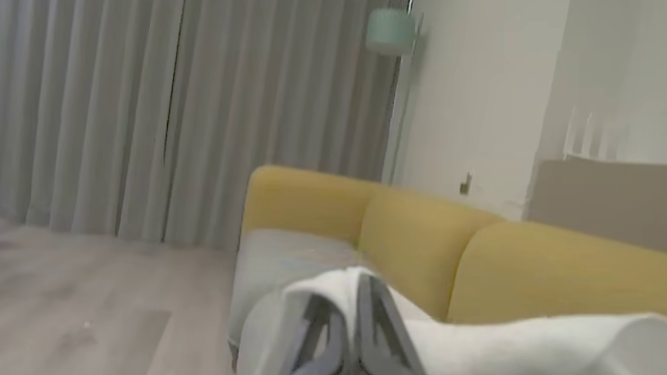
Which is the far one, the spot at (267,45) or the spot at (547,191)?
A. the spot at (267,45)
B. the spot at (547,191)
-> A
Straight-line distance, the spot at (297,188) to the spot at (547,191)?
A. 91 centimetres
B. 60 centimetres
C. 139 centimetres
D. 211 centimetres
-> C
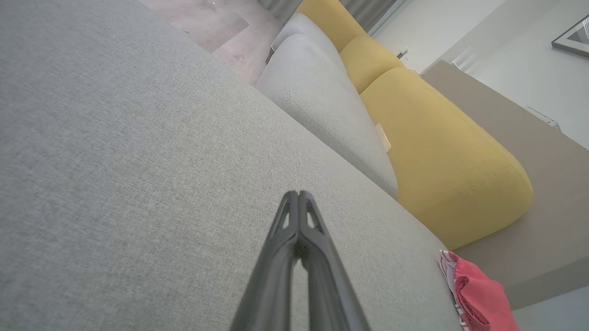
Which is the far one, the spot at (254,119) or the spot at (159,147)?
A. the spot at (254,119)
B. the spot at (159,147)
-> A
Straight-line distance, the spot at (254,119) to the spot at (260,19)?
A. 772 centimetres
B. 457 centimetres
C. 271 centimetres
D. 1302 centimetres
-> C
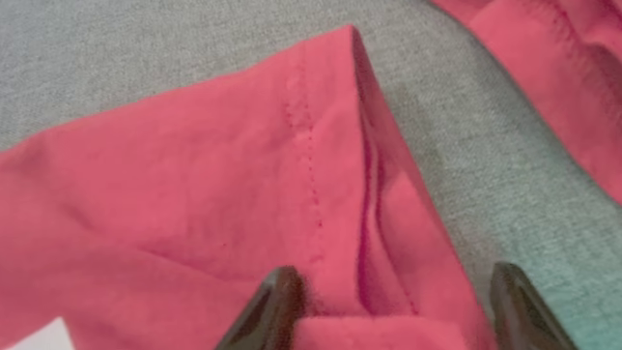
Which is the far one, the spot at (245,80) or the spot at (435,212)?
A. the spot at (435,212)
B. the spot at (245,80)
-> B
Straight-line distance, the spot at (319,31) to the spot at (245,80)?
A. 9 centimetres
B. 4 centimetres
C. 2 centimetres
D. 18 centimetres
-> B
